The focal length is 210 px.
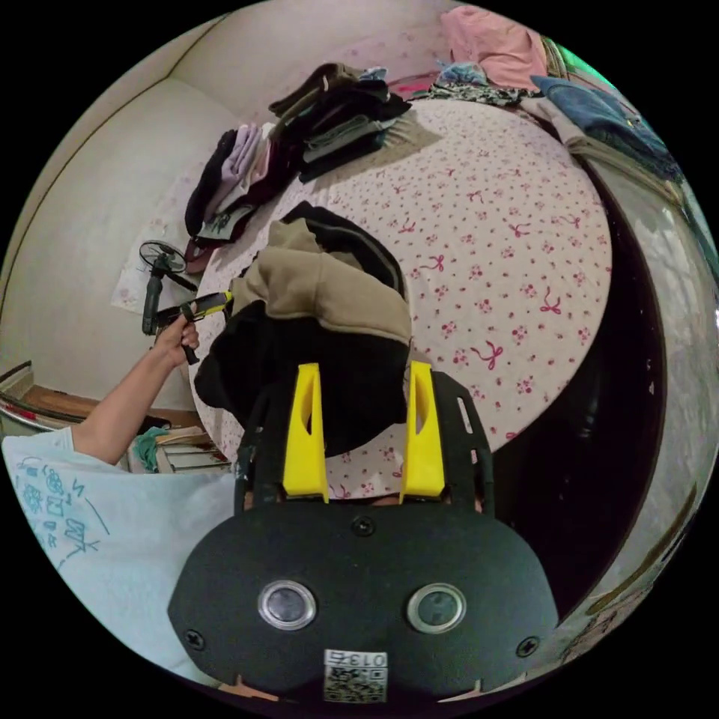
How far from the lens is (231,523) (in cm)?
4.2

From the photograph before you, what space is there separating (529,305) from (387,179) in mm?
351

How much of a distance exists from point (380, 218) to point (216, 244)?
716 mm

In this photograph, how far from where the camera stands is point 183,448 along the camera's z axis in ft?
2.428

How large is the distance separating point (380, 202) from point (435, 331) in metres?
0.266

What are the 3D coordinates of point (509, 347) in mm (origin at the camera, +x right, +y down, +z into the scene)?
(153, -17, 180)

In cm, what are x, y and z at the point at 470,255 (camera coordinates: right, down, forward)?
(13.6, -13.3, 21.4)

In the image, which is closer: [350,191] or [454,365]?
[454,365]

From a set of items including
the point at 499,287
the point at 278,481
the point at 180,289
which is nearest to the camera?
the point at 278,481

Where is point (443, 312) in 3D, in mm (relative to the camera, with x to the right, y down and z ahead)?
(95, -59, 221)

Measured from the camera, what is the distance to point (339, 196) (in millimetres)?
367

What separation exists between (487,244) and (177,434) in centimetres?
128.0

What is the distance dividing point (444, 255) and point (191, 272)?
2.235 m

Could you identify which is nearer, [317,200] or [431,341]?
[431,341]

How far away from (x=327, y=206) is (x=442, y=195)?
250 mm

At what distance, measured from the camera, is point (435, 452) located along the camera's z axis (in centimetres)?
6.9

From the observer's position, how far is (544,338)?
161 mm

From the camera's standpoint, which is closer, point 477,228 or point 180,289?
point 477,228

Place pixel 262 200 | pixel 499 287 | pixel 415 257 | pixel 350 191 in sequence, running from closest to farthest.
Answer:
pixel 499 287
pixel 415 257
pixel 350 191
pixel 262 200

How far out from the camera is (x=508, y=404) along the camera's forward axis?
17.2 centimetres

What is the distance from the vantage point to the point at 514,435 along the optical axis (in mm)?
163

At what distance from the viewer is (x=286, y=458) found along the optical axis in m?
0.068

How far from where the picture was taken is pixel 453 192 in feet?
0.779
